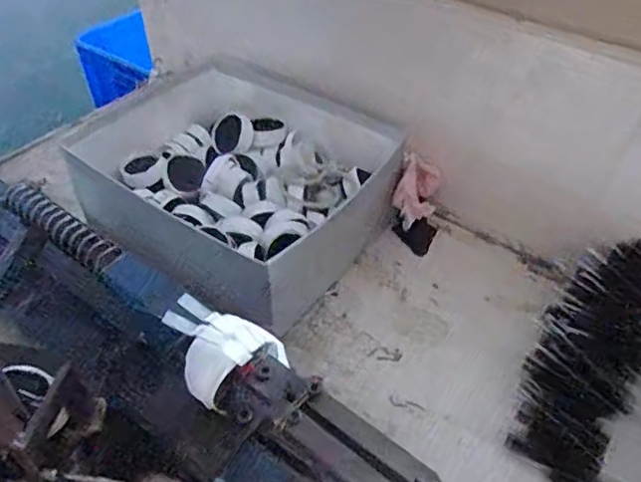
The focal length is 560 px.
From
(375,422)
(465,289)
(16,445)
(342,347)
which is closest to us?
(16,445)

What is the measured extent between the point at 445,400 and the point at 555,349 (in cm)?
11.3

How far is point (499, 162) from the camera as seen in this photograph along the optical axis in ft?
2.122

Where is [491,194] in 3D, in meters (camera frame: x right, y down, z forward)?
(0.201, -0.054, 0.663)

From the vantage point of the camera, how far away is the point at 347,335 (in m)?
0.583

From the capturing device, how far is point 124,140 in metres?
0.702

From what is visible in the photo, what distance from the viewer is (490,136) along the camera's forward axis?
63.7 cm

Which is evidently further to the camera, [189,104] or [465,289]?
[189,104]

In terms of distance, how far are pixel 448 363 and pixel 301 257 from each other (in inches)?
7.16

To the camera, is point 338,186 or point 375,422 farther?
point 338,186

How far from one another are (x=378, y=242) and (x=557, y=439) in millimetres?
282

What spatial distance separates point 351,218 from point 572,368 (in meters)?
0.251

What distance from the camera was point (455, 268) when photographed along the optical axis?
2.160 feet

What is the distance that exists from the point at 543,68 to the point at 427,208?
0.190 metres

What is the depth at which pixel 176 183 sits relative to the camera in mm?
676

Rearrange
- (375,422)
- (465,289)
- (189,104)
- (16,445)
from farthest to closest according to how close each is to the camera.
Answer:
(189,104) → (465,289) → (375,422) → (16,445)

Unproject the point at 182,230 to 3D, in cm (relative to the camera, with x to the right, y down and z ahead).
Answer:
(-14.9, -1.1, 60.9)

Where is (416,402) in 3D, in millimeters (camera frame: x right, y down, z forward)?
(90, 152, 528)

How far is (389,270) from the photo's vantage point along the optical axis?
640 millimetres

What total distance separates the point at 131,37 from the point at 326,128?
37.79 inches

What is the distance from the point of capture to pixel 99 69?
1.405m

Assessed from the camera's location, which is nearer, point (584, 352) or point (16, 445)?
point (16, 445)

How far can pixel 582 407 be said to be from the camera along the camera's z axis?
0.498 m
